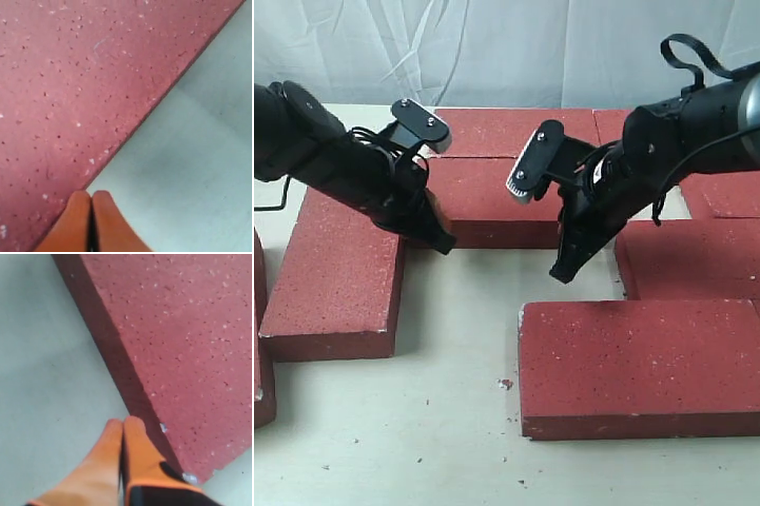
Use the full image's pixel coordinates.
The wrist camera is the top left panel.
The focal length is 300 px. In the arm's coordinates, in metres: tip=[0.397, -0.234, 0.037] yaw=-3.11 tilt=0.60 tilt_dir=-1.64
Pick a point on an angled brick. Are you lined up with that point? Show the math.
Angled brick: at (15, 111)
Spot straight below the gripper: (91, 214)
Error right in the image ~ -0.033 m
Error up in the image ~ 0.043 m
Image right, in the arm's axes = (cos(yaw), sin(yaw)) = (cos(-3.11), sin(-3.11)) = (-1.000, -0.032)
Image up, in the arm's axes = (-sin(yaw), cos(yaw)) = (0.032, -1.000)
Move = error right * image right + error up * image up = -0.033 * (-1.000, -0.032) + 0.043 * (0.032, -1.000) = (0.034, -0.042) m
New position = tip + move = (0.397, -0.234) + (0.034, -0.042) = (0.431, -0.276) m
Distance to move = sqrt(0.034**2 + (-0.042)**2) = 0.054 m
Lined up (within 0.02 m)? 0.054 >= 0.02, so no
